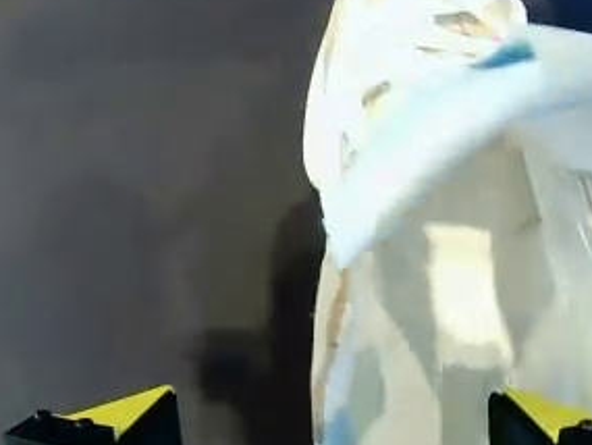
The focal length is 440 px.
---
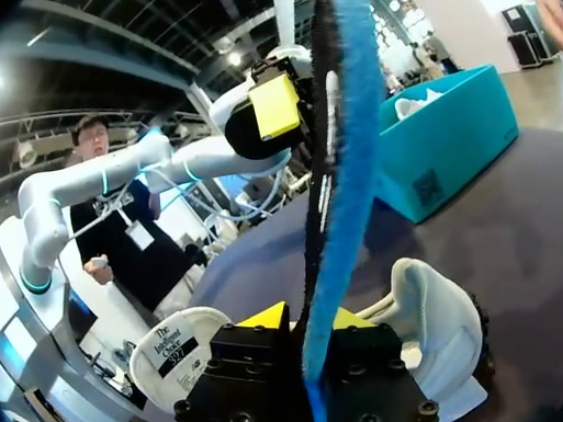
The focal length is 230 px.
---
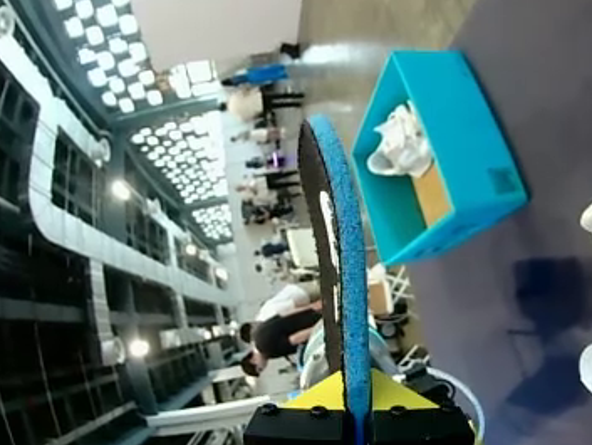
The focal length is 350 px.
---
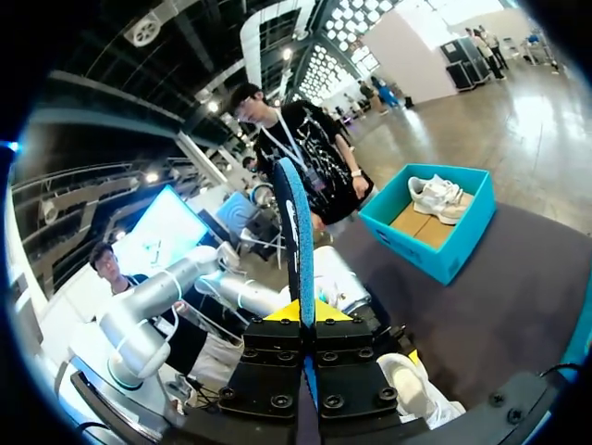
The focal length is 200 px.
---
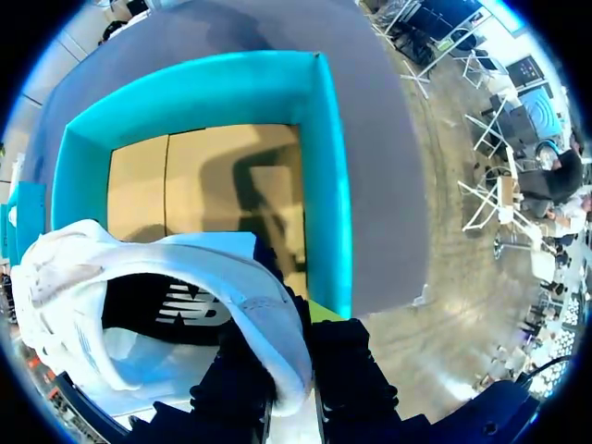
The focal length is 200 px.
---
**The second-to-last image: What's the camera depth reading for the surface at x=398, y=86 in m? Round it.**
Roughly 4.33 m.

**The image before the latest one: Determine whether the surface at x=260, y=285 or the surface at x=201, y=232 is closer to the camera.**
The surface at x=260, y=285.

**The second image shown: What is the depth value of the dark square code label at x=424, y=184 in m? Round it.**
Roughly 0.27 m.

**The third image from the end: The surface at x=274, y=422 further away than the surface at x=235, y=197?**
Nope.

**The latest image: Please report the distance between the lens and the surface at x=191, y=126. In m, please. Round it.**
Roughly 0.24 m.

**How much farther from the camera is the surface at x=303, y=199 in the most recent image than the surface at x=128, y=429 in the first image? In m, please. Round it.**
0.19 m.

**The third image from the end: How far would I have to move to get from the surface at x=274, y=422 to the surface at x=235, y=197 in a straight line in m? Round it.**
Roughly 7.37 m.

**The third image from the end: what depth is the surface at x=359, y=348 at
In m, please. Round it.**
Roughly 0.09 m.

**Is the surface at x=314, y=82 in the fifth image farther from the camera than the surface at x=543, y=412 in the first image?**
Yep.

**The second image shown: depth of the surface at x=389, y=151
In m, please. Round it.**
Roughly 0.26 m.

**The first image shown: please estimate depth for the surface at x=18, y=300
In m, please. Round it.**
Roughly 0.21 m.

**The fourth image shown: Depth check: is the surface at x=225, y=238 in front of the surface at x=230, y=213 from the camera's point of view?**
Nope.

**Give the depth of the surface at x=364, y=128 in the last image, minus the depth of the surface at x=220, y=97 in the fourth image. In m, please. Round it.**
-4.67 m.

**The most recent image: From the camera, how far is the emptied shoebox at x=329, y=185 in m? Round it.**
Roughly 0.16 m.

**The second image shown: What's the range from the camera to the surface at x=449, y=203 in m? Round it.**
Roughly 0.27 m.

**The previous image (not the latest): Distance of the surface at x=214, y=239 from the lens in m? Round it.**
Roughly 4.63 m.

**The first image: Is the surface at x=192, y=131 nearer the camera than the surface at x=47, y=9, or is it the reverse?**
The surface at x=192, y=131.

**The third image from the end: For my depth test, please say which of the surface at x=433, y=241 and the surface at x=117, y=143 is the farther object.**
The surface at x=117, y=143.

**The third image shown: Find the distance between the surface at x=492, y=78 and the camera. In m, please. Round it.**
Roughly 0.47 m.

